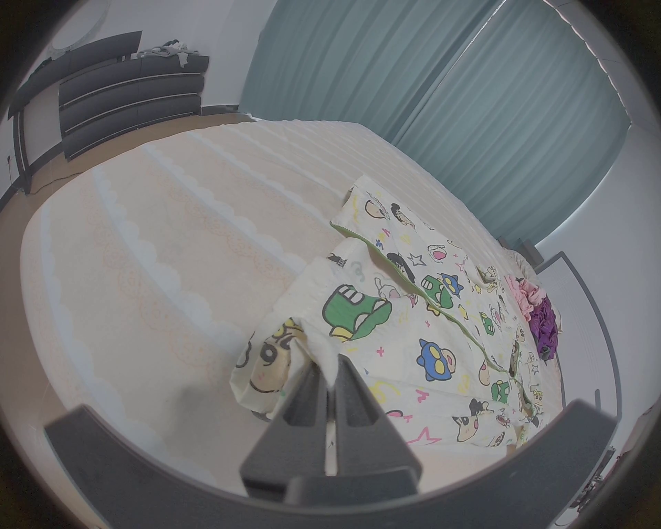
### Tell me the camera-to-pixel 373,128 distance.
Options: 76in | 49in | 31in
49in

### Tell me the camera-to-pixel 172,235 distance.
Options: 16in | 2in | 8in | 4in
4in

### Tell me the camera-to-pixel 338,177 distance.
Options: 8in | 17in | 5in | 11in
11in

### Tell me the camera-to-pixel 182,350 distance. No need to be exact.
3in.

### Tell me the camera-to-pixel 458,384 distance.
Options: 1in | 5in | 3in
5in

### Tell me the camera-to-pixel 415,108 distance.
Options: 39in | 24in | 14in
39in

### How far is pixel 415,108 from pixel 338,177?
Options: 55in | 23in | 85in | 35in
55in

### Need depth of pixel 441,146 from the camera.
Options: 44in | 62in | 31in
44in

